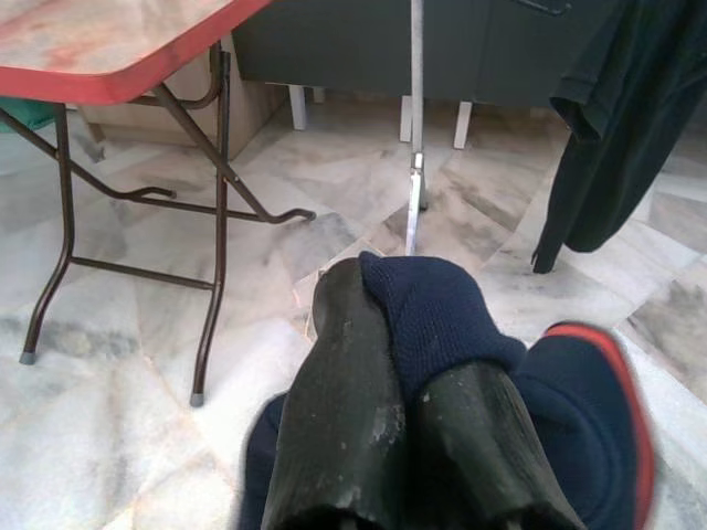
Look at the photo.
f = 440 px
- point (597,142) range from camera: 67 centimetres
- greater camera distance (point (438,363), point (542,267)): point (542,267)
- line length point (542,267) to point (597,142): 33 centimetres
- measured distance point (91,354) to point (602,187): 107 centimetres
- est. distance point (514,197) to point (244,289): 83 centimetres
- sensor-to-point (602,187) distance: 79 centimetres
- point (91,354) compared to point (514,197), nearer: point (91,354)
